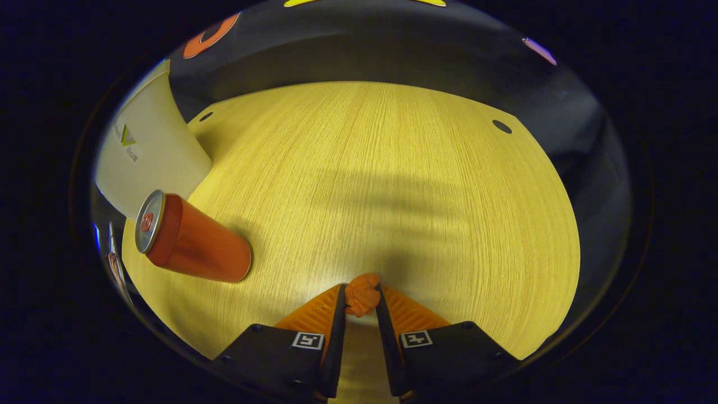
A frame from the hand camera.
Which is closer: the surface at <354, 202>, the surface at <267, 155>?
The surface at <354, 202>.

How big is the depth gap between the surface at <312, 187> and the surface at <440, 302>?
Around 5.9 cm.

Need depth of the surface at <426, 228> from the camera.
Around 16.4 cm.

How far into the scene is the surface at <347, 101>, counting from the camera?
Around 28.5 cm.

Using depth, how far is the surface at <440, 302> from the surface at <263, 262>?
Around 17.1 cm.

